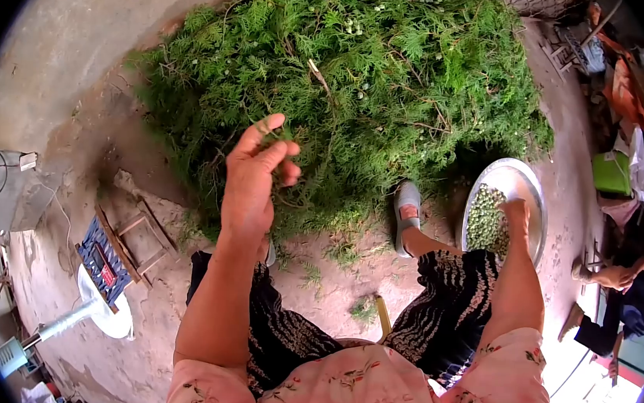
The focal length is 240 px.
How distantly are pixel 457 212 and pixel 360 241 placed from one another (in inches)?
14.77

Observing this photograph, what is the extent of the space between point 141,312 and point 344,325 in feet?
2.727

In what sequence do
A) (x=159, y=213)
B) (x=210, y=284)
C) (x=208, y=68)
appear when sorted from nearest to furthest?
(x=210, y=284)
(x=208, y=68)
(x=159, y=213)

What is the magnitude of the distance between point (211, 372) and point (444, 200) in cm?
78.1

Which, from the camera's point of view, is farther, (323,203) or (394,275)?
(394,275)

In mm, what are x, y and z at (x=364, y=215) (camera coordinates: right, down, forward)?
(129, 42, 719)

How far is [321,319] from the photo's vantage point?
0.720 meters

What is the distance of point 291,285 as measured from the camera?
0.716m

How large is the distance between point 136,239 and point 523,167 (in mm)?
1436

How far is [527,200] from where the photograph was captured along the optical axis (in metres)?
0.647

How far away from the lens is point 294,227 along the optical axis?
0.717m

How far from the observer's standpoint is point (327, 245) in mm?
719

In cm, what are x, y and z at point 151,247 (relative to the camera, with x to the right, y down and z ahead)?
(-64.2, 16.6, 71.3)

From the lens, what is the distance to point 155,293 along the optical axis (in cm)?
70.3

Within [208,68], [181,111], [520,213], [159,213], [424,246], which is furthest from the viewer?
[159,213]

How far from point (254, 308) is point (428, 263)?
1.324 feet

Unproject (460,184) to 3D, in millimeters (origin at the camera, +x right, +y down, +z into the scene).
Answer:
(467, -59, 709)

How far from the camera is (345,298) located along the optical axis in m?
0.718

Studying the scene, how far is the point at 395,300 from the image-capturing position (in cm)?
72.9

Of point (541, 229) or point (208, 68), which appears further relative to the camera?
point (541, 229)

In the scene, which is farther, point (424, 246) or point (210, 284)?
point (424, 246)

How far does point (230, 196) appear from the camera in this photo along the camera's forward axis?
0.738 feet

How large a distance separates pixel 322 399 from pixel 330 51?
61.5cm
